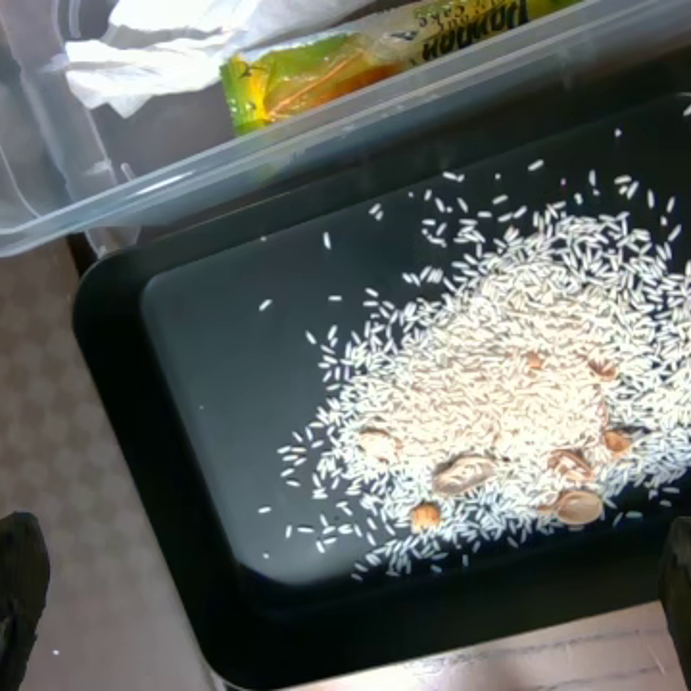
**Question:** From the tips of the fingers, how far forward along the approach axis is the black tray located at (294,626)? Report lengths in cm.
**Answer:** 13.4 cm

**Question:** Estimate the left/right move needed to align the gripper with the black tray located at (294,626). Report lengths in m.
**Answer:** Left by 0.024 m

